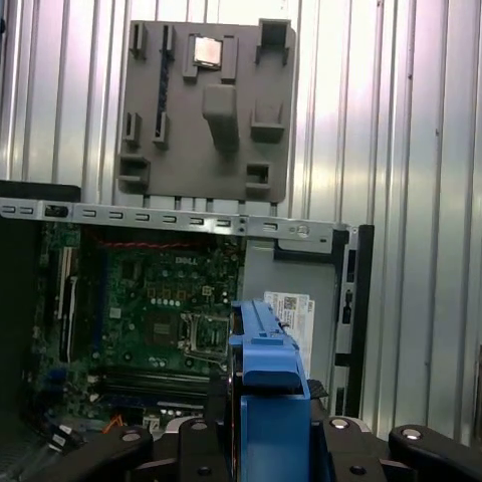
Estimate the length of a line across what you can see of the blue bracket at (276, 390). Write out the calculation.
Actual size ≈ 2.0 cm
Edge pixels: (242, 394), (307, 388)
Apparent size = √((307 - 242)² + (394 - 388)²) = 65 px
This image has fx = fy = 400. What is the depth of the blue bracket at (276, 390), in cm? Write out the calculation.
Depth = focal length · actual size / apparent size = 400 · 2.0 / 65 = 12.3 cm
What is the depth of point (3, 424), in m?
0.421
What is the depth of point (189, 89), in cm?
49.3
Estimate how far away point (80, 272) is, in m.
0.416
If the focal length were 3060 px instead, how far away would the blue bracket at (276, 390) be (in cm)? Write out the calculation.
Depth = focal length · actual size / apparent size = 3060 · 2.0 / 65 = 94.2 cm
